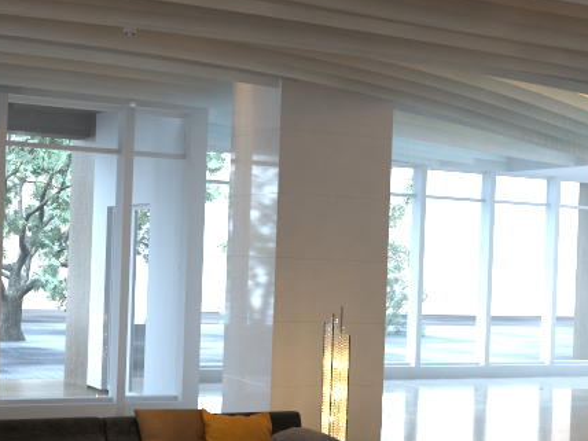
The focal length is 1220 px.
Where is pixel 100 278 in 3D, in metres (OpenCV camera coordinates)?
(-2.14, 0.65, 13.85)

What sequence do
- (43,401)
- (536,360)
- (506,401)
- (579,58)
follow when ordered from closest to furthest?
(579,58) < (43,401) < (506,401) < (536,360)

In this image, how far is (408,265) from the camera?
788 inches

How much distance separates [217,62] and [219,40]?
203 mm

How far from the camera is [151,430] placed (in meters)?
9.39

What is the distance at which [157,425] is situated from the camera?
371 inches

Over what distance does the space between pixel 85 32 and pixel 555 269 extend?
1292cm

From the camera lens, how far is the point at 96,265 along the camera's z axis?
13835 millimetres

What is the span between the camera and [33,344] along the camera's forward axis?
44.4 feet

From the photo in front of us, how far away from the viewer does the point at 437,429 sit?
13646 millimetres

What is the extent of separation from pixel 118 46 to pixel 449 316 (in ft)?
37.6

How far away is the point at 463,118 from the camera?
13.6 m

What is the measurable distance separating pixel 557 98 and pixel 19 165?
6063 mm

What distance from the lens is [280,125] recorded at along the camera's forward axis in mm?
11878

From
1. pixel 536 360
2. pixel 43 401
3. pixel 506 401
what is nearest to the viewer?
pixel 43 401

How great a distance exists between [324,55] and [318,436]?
348 cm

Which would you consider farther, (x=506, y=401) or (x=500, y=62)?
(x=506, y=401)

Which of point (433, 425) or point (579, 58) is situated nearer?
point (579, 58)

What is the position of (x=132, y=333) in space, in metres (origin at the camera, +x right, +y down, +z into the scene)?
(-1.82, 1.28, 13.99)

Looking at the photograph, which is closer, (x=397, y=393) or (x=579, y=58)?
(x=579, y=58)

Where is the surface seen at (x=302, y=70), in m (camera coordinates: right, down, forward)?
(0.09, -1.36, 11.20)

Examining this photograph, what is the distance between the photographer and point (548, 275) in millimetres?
21088

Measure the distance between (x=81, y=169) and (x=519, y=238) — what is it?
9568 mm
